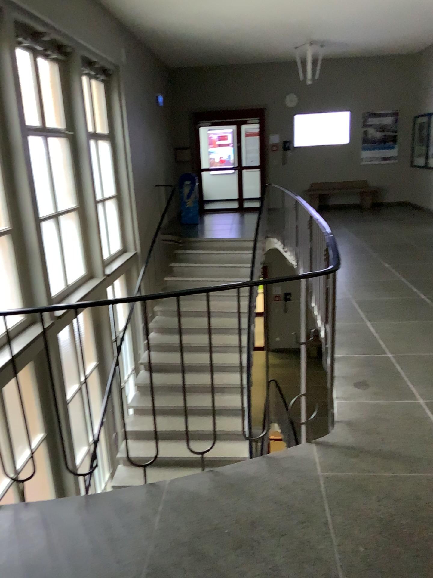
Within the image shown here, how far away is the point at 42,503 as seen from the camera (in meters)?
2.13

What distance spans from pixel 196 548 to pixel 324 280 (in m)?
2.10

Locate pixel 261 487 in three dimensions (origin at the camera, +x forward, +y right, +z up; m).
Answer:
(2.18, 0.21, -0.93)

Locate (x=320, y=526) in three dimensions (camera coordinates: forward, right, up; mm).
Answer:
(1944, 426, -990)

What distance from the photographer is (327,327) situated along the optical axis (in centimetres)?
342

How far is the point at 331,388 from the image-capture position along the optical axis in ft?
10.0

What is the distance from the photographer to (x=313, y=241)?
4262 mm

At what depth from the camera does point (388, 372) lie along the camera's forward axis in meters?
3.25

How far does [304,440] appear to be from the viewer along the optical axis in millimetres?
2508

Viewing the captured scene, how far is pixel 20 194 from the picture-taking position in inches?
167

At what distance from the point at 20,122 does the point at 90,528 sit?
3427mm

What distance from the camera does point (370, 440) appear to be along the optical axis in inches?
98.2

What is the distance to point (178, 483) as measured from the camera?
2230 mm

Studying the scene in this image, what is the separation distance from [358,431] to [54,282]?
3.30m

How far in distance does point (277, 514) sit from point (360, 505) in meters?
0.36

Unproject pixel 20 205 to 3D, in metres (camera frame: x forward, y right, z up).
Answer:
(4.26, -1.74, 0.69)
